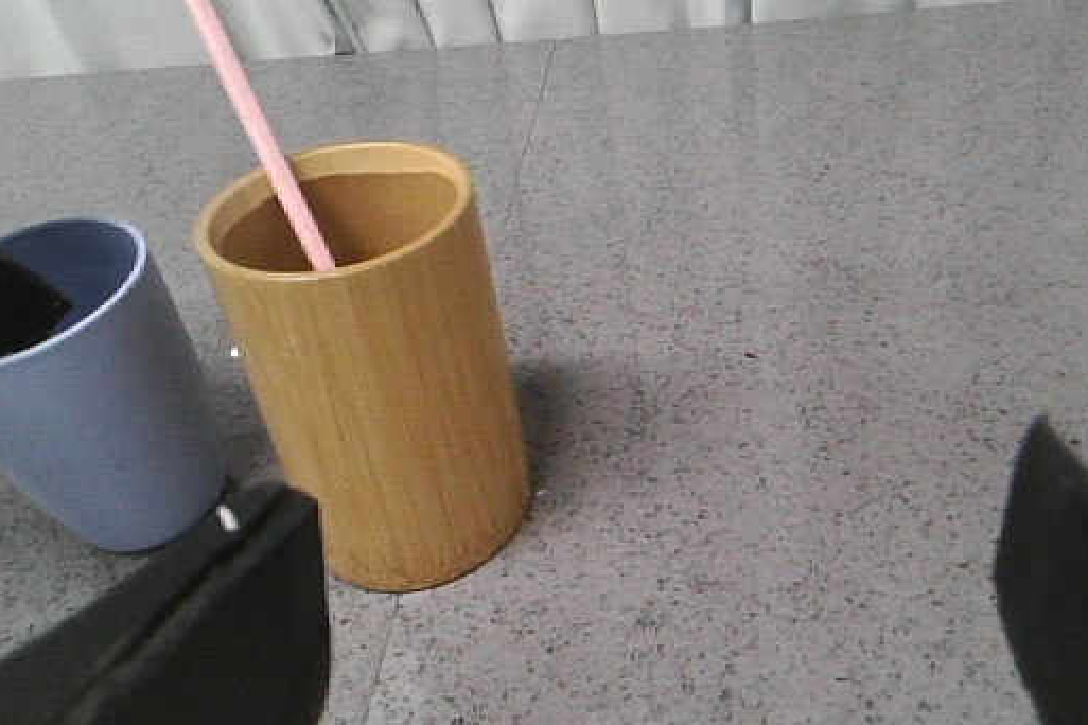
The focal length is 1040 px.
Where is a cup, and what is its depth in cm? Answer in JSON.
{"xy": [374, 357], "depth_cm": 29.9}
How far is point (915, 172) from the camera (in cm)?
54.7
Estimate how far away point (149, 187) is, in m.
0.621
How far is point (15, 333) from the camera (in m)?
0.347
